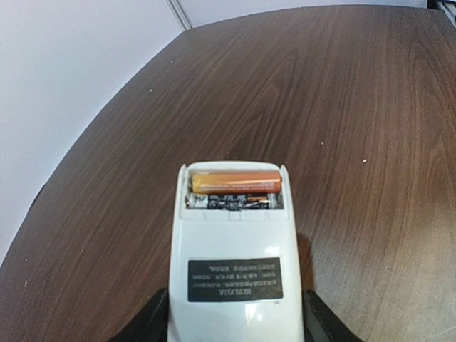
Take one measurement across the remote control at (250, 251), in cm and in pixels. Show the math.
Real size ≈ 5.3 cm
Edge pixels: (170, 251), (298, 251)
Apparent size = 298 − 170 = 128 px
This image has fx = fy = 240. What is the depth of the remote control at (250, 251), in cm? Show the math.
Depth = focal length × real size / apparent size = 240 × 5.3 / 128 = 9.9 cm
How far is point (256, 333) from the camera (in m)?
0.076
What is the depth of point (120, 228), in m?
0.240
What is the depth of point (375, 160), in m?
0.176
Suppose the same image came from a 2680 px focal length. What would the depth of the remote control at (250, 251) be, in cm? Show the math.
Depth = focal length × real size / apparent size = 2680 × 5.3 / 128 = 111.0 cm
